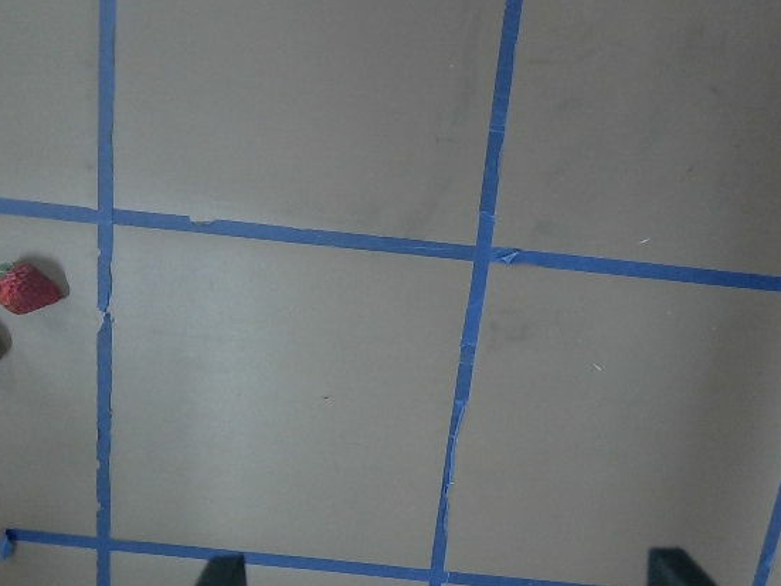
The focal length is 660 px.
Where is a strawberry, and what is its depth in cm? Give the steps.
Position in the image: (20, 288)
Opposite edges: (11, 309), (37, 270)
Size in pixels = √((37 − 11)² + (309 − 270)²) = 47 px
Real size ≈ 2.9 cm
Depth = focal length × real size ÷ size in pixels = 660 × 2.9 ÷ 47 = 40.7 cm
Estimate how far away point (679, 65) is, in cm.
39.5
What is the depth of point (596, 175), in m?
0.41
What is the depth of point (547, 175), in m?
0.41
